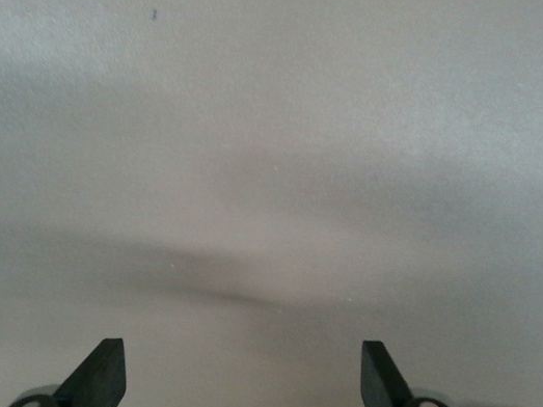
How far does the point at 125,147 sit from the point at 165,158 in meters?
0.020

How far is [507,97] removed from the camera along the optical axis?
208 millimetres

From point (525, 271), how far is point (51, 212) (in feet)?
0.857

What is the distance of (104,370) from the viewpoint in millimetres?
130

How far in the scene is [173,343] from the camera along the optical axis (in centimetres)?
22.1

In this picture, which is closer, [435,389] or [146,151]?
[146,151]

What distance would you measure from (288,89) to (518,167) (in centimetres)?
13.2

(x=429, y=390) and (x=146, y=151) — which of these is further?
(x=429, y=390)

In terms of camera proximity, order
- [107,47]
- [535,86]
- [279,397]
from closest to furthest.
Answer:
[107,47], [535,86], [279,397]

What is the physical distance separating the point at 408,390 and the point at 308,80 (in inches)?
5.60

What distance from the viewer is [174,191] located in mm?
203

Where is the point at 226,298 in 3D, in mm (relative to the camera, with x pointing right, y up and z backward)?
(-24, -52, -218)

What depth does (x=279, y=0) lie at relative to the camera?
0.619ft

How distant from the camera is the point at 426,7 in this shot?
0.640 ft

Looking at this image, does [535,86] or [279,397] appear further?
[279,397]

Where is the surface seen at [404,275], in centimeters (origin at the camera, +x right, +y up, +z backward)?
(7.4, -4.0, -22.4)

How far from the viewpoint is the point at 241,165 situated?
0.667 feet

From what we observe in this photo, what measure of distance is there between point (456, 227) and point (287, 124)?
110mm

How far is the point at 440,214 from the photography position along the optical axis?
0.218m

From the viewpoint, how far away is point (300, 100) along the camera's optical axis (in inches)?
7.84

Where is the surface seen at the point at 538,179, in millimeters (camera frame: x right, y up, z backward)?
(145, 13, -219)

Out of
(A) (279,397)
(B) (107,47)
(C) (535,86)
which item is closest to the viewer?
(B) (107,47)

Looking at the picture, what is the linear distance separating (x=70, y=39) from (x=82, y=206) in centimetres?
7.8
